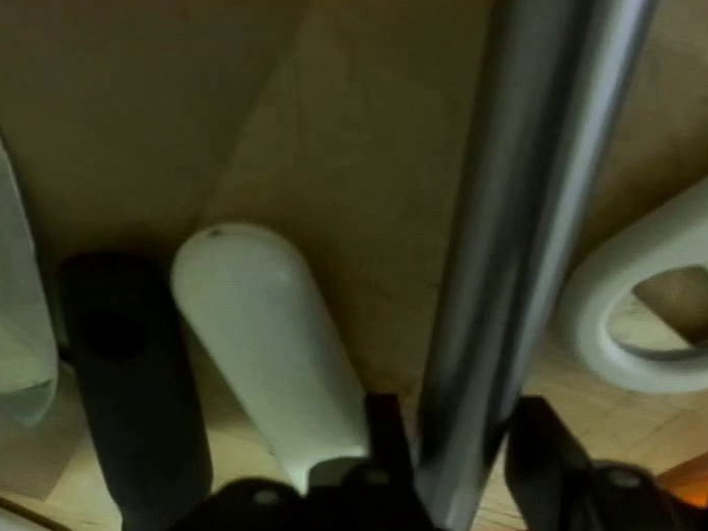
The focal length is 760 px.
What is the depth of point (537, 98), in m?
0.11
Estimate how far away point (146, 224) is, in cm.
15.4
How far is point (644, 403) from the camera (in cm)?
18.3
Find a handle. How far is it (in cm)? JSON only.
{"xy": [123, 319], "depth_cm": 15.7}
